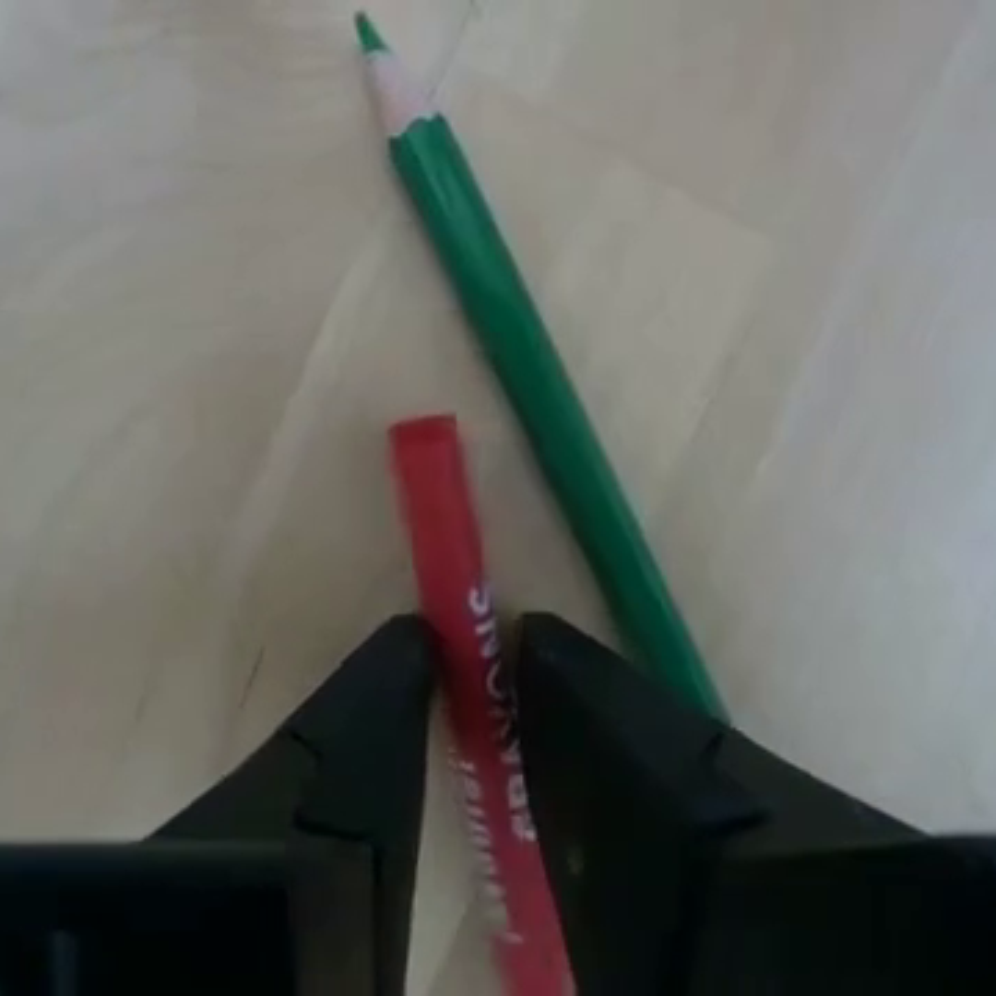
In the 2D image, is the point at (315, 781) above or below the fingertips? below
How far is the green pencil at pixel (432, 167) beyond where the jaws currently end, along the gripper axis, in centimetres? 1.3cm
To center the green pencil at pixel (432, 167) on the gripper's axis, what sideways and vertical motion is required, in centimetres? left 0.4cm, then up 5.7cm
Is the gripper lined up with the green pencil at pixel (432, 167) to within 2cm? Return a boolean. false
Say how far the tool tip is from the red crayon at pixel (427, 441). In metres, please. 0.028m
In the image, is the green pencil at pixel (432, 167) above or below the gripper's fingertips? above
